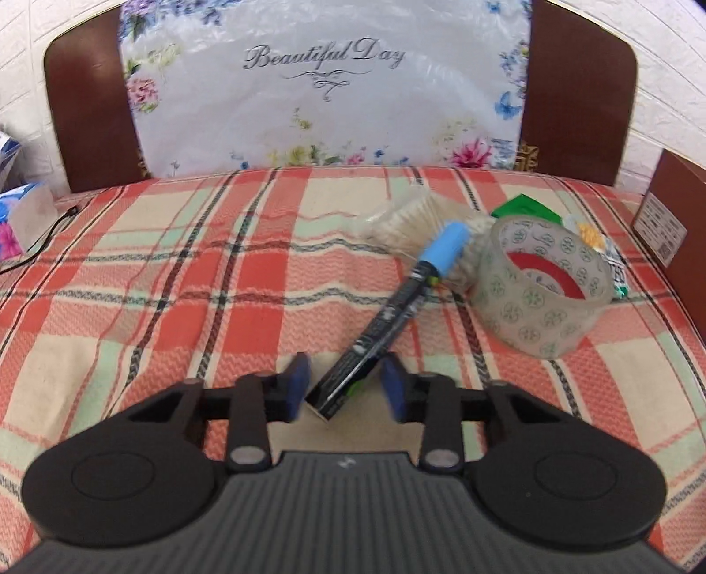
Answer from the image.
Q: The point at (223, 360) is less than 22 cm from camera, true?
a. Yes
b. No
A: a
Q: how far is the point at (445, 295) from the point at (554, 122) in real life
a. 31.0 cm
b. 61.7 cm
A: a
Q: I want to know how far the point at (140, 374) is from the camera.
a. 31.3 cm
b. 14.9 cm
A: b
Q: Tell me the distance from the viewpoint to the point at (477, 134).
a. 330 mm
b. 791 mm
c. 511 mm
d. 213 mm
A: a
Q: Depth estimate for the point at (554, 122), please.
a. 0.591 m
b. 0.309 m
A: b
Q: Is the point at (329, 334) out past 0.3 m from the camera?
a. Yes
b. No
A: b
